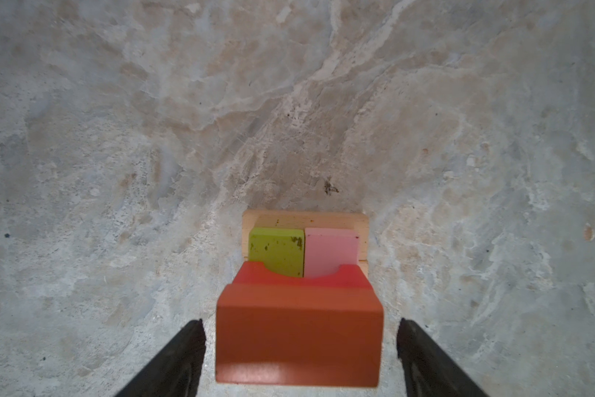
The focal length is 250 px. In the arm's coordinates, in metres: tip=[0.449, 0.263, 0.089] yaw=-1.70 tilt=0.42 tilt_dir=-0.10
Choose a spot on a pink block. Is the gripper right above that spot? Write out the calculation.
Pink block: at (332, 252)
Spot straight below the gripper: (297, 334)
Offset right in the image ≈ 0.018 m
Offset up in the image ≈ 0.019 m
Image right, in the arm's axes = (cos(yaw), sin(yaw)) = (cos(-1.70), sin(-1.70)) = (-0.129, -0.992)
Image up, in the arm's axes = (-sin(yaw), cos(yaw)) = (0.992, -0.129)
Move = offset right × image right + offset up × image up = 0.018 × (-0.129, -0.992) + 0.019 × (0.992, -0.129) = (0.017, -0.020) m
Target = tip + move = (0.449, 0.263) + (0.017, -0.020) = (0.466, 0.243) m
Length of the move = √(0.017² + (-0.020)²) = 0.026 m
Lined up (within 0.02 m)? 0.026 ≥ 0.02, so no
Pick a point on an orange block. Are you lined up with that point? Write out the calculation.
Orange block: at (300, 334)
Spot straight below the gripper: (297, 334)
Offset right in the image ≈ 0.001 m
Offset up in the image ≈ 0.003 m
Image right, in the arm's axes = (cos(yaw), sin(yaw)) = (cos(-1.70), sin(-1.70)) = (-0.129, -0.992)
Image up, in the arm's axes = (-sin(yaw), cos(yaw)) = (0.992, -0.129)
Move = offset right × image right + offset up × image up = 0.001 × (-0.129, -0.992) + 0.003 × (0.992, -0.129) = (0.003, -0.001) m
Target = tip + move = (0.449, 0.263) + (0.003, -0.001) = (0.452, 0.262) m
Length of the move = √(0.003² + (-0.001)²) = 0.003 m
Lined up (within 0.02 m)? 0.003 < 0.02, so yes
